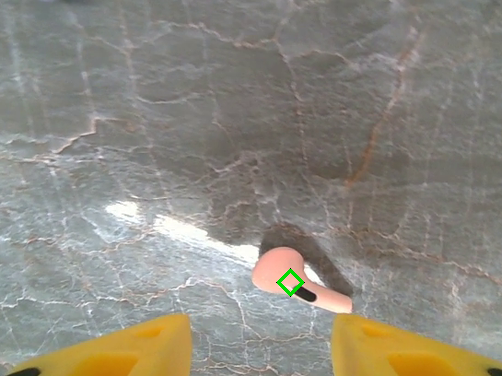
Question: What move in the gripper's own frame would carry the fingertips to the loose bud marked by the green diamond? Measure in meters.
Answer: right by 0.008 metres, up by 0.004 metres and forward by 0.014 metres

